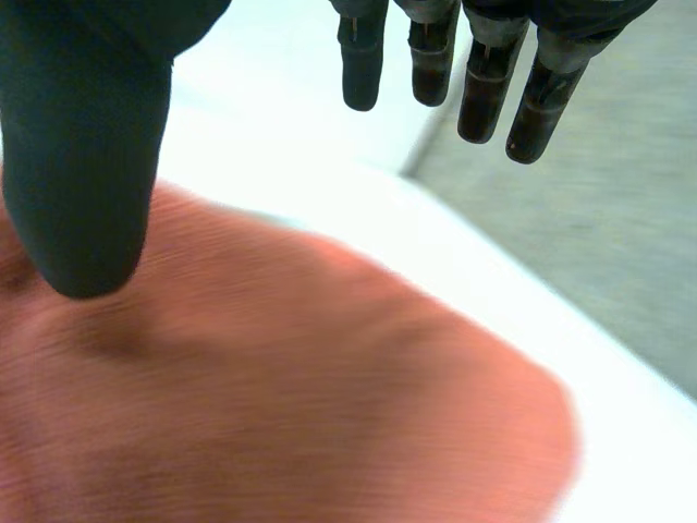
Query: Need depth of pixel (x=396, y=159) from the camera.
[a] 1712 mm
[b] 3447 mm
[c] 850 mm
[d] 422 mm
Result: [c] 850 mm
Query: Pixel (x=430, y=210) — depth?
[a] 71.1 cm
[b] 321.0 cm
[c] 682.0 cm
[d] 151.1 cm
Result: [a] 71.1 cm
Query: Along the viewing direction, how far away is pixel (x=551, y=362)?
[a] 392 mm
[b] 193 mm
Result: [a] 392 mm
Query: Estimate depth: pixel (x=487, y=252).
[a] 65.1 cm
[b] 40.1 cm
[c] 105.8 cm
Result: [a] 65.1 cm
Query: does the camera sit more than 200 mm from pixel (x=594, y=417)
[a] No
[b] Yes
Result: [b] Yes
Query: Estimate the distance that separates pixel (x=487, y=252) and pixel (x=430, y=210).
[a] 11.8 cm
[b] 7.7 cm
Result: [a] 11.8 cm
